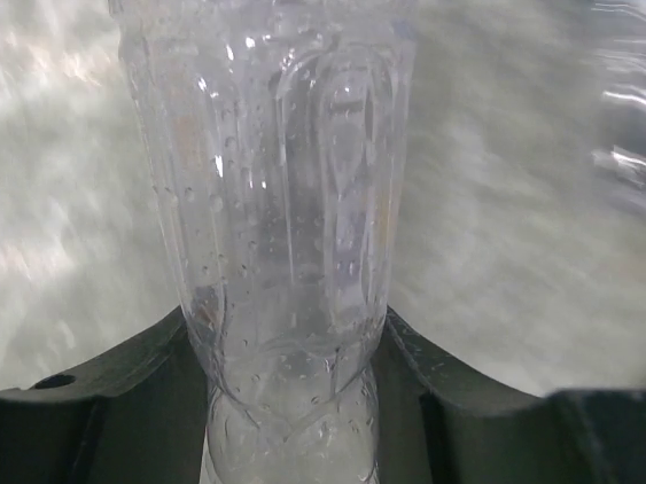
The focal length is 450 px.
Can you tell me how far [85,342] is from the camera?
0.690 feet

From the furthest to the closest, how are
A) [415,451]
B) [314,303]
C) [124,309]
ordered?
[124,309] > [314,303] > [415,451]

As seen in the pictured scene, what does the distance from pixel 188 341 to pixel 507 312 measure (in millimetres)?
255

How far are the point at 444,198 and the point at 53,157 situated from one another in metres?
0.20

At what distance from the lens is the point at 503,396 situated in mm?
69

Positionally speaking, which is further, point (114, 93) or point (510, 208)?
point (510, 208)

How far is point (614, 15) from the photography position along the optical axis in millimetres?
254

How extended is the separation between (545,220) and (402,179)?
0.369 ft

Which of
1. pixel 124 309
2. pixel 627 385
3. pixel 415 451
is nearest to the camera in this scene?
pixel 415 451

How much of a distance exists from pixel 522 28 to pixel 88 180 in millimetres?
236

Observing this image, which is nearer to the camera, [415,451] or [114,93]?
[415,451]

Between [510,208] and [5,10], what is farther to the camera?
[510,208]

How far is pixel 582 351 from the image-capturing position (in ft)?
1.12

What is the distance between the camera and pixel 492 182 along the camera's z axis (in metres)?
0.27

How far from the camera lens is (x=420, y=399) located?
2.64 inches

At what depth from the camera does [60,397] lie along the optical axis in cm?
6.2

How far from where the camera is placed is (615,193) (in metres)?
0.30

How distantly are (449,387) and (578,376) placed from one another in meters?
0.34

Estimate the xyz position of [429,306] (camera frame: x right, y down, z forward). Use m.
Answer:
(0.066, 0.040, 0.277)

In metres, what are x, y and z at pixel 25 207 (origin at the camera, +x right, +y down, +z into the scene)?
(-0.126, -0.015, 0.186)

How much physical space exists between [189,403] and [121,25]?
15.5 centimetres

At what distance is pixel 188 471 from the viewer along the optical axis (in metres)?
0.10

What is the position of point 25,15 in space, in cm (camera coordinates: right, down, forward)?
(-11.4, -8.7, 16.9)
